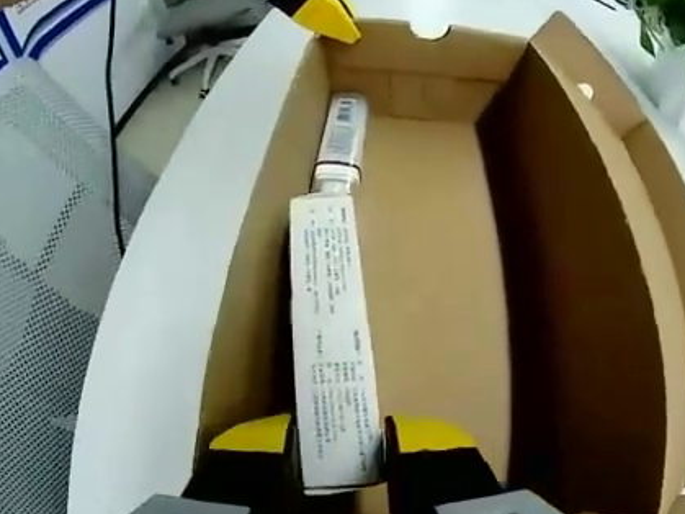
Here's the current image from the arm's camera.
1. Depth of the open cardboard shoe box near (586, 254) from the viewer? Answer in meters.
0.138 m
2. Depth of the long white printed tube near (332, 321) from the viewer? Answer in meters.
0.122 m
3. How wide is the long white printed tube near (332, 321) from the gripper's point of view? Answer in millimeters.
27 mm
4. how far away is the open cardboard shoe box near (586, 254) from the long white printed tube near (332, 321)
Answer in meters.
0.126 m
